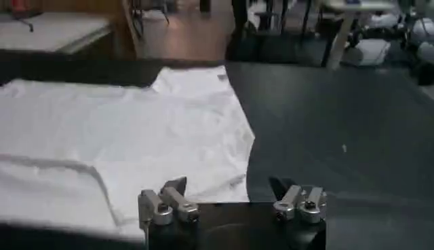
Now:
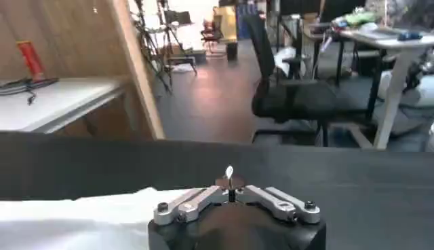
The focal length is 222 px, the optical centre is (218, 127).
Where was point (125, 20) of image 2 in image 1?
out of view
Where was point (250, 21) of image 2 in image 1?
out of view
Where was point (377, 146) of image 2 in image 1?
hidden
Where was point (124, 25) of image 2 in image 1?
out of view
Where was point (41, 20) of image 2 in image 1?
out of view
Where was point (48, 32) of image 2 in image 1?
out of view
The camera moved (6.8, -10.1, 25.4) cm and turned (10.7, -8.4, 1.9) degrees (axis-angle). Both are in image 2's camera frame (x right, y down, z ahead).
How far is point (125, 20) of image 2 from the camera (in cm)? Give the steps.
Same point in image 1: out of view, so can't triangulate
Depth by eye ~ 93.4 cm
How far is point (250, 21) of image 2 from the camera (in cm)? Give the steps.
Same point in image 1: out of view, so can't triangulate
Depth by eye ~ 131.9 cm
